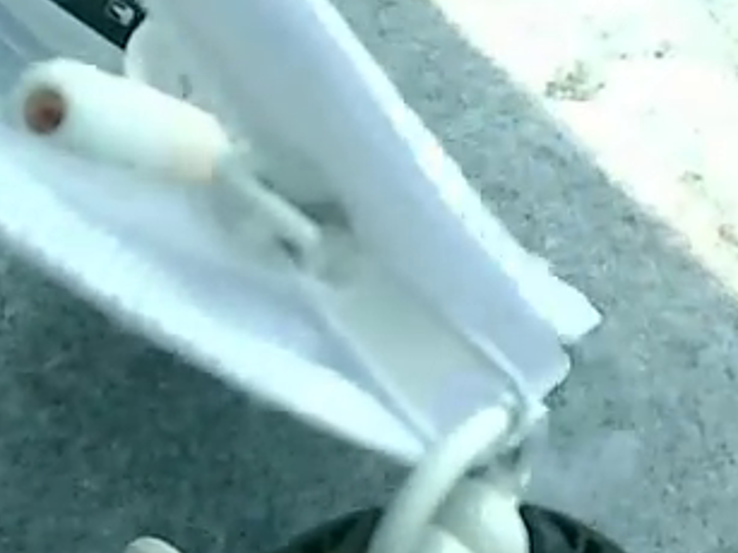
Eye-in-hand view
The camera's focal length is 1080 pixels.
Query: What depth would a depth sensor at the camera report for the point at <520, 32>? Report lengths in centimeters.
Result: 34.6 cm
Query: Let me know the depth of the point at <176, 506>. Report lengths in centimeters.
Result: 24.6 cm
Query: Estimate depth: the point at <703, 94>. Report lengths in centimeters.
Result: 33.6 cm
